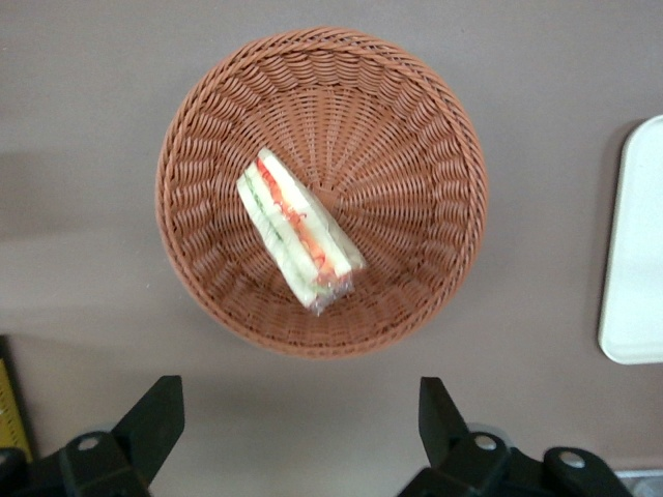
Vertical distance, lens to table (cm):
40.6
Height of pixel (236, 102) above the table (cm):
2.8
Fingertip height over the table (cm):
26.4
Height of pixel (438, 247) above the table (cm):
3.2
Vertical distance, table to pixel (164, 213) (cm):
5.4
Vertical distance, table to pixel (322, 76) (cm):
2.3
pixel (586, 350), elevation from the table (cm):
0.0
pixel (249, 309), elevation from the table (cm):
3.5
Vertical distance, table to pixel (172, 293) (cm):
0.0
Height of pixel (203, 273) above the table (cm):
4.3
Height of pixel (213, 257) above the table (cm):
2.6
